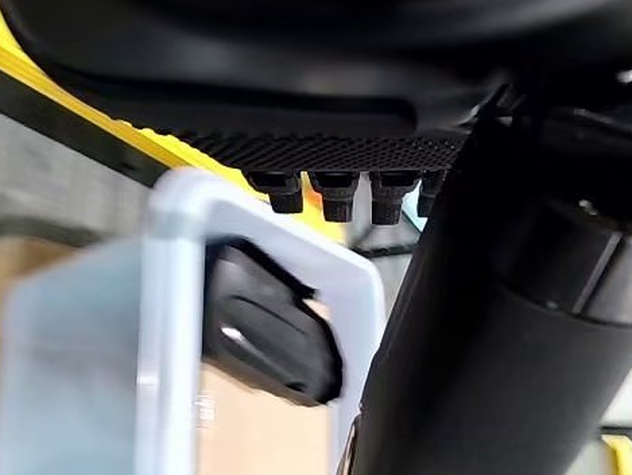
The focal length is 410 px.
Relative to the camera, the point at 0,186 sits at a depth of sixty-four centimetres.
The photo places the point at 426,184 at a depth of twelve centimetres.
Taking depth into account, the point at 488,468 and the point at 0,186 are seventy-five centimetres apart.
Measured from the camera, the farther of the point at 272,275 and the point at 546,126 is the point at 272,275.
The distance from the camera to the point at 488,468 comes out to eight centimetres.
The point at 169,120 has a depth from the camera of seven centimetres.
